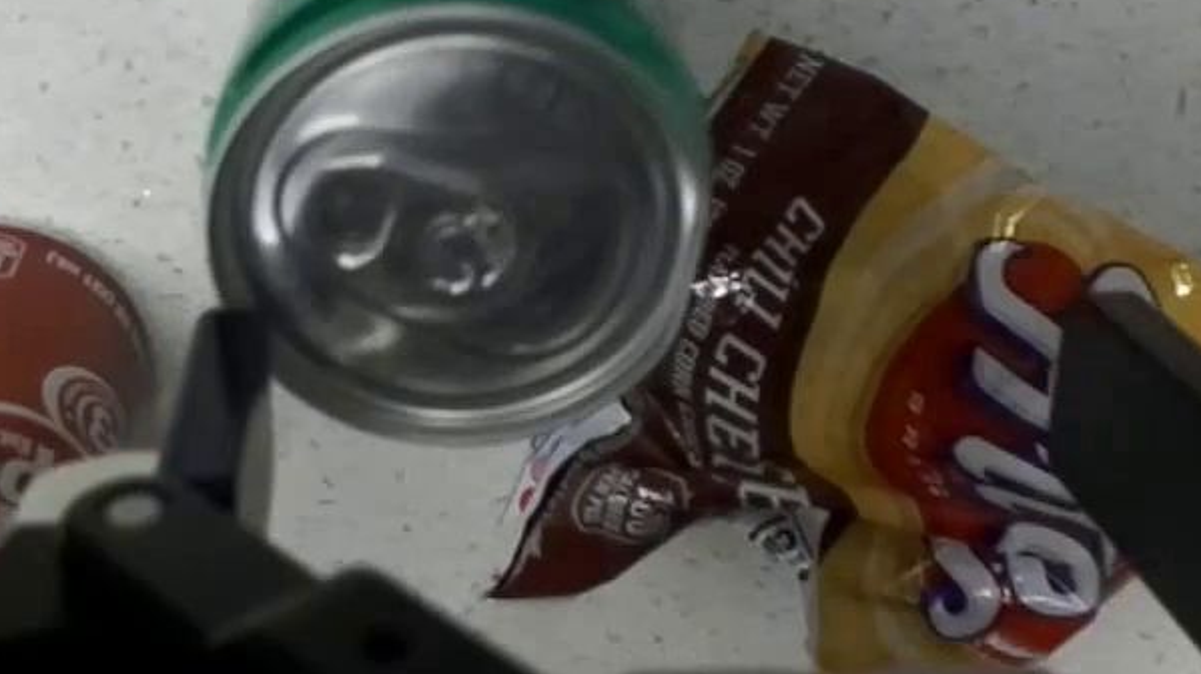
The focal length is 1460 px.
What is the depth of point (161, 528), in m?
0.109
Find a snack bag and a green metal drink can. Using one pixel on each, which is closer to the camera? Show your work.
Snack bag: at (833, 418), depth ≈ 26.3 cm
Green metal drink can: at (460, 163), depth ≈ 15.1 cm
Comparison: 15.1 < 26.3
Answer: green metal drink can
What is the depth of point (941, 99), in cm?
26.0
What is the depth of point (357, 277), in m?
0.157
